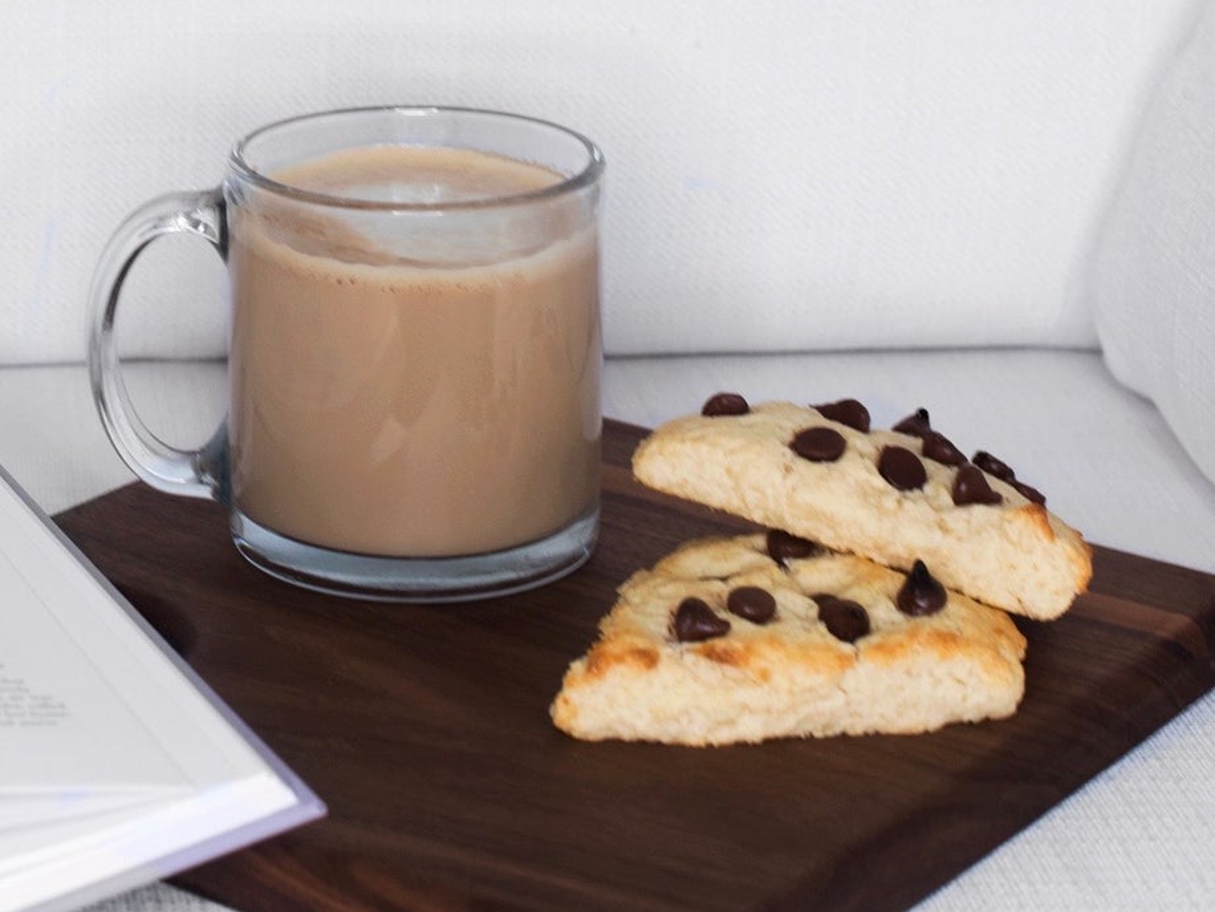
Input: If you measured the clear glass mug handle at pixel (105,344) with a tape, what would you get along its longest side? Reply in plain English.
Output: Looks like 69 mm.
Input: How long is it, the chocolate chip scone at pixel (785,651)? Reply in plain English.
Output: Roughly 92 mm.
